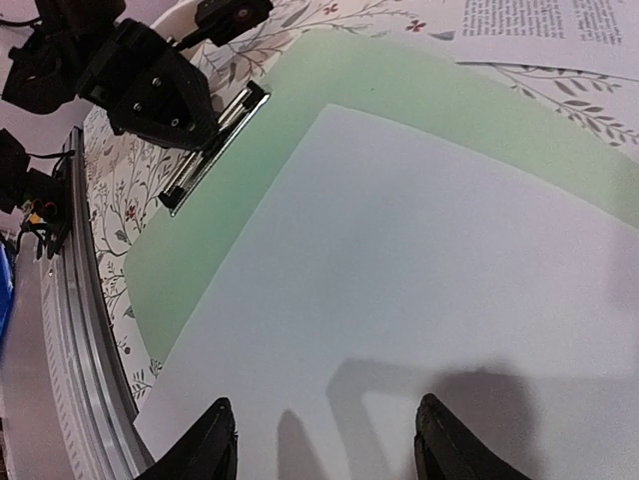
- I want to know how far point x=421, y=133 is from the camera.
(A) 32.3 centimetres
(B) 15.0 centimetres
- B
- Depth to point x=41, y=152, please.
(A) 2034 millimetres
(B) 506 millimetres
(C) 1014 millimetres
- B
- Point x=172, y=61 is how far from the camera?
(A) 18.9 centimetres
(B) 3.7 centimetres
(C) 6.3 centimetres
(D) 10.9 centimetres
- A
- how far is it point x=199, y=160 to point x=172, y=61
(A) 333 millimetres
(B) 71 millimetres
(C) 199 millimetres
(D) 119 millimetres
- B
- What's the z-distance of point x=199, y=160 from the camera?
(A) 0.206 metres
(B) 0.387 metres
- A
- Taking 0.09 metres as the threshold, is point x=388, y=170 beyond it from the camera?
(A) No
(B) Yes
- B
